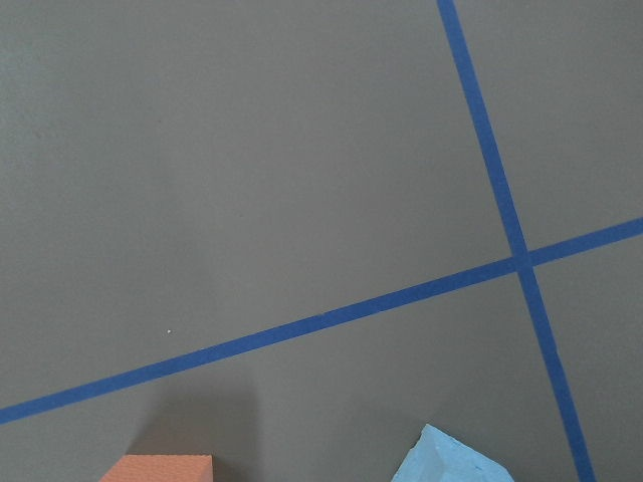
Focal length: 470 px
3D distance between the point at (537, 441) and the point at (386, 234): 17 centimeters
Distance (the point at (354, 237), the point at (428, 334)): 8 centimeters
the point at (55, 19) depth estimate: 31 centimeters
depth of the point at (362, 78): 30 centimeters
